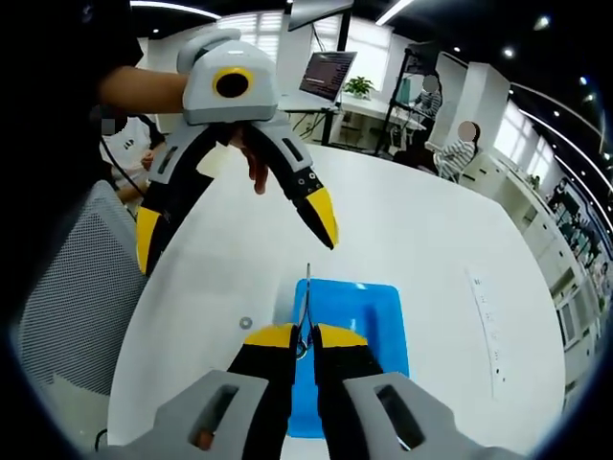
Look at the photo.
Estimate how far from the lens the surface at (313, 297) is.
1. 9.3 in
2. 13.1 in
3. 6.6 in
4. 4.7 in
1
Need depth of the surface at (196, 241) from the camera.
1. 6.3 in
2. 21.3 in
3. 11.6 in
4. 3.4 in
3
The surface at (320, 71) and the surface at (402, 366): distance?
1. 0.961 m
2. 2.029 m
1
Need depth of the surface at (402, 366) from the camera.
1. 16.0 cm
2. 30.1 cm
1
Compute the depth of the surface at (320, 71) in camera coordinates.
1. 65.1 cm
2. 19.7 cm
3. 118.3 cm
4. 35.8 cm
1
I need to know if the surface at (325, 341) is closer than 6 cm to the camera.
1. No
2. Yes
1
